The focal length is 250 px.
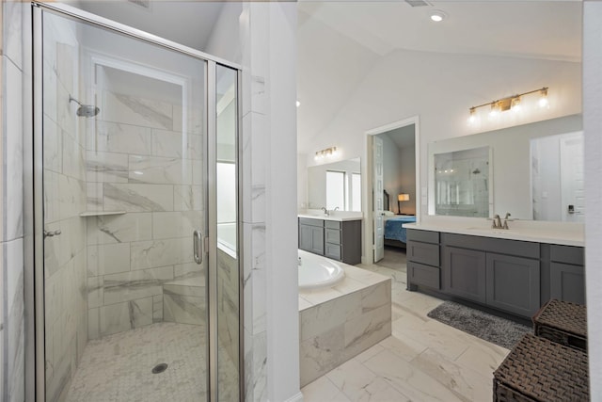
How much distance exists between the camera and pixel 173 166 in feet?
5.45

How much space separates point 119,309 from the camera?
171 cm

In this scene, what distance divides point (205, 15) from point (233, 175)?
183 centimetres

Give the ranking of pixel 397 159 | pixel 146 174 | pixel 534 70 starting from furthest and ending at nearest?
pixel 397 159 > pixel 534 70 > pixel 146 174

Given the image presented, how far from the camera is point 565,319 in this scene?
1151 mm

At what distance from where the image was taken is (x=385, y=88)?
3668 millimetres

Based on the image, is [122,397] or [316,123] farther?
[316,123]

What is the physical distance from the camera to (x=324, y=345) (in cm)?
164

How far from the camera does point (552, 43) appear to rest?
2049mm

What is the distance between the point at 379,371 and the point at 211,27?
3.19 meters

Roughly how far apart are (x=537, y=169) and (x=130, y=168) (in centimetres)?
354

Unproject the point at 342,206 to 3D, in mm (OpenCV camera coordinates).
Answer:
(793, 107, 4699)

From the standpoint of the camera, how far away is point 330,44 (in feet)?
10.7

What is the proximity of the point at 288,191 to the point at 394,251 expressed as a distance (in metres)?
4.42

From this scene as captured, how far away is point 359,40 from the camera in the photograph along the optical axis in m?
3.21

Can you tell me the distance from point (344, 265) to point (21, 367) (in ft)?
6.92

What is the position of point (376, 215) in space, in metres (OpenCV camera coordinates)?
(1.29, 0.24, 4.22)

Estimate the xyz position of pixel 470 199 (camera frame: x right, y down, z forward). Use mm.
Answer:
(1957, -22, 2857)

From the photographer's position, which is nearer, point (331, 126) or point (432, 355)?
point (432, 355)

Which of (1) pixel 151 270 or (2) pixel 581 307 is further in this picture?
(1) pixel 151 270

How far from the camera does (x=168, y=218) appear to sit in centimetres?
170

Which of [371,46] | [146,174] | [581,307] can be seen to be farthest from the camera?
[371,46]

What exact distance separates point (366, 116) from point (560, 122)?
2292mm
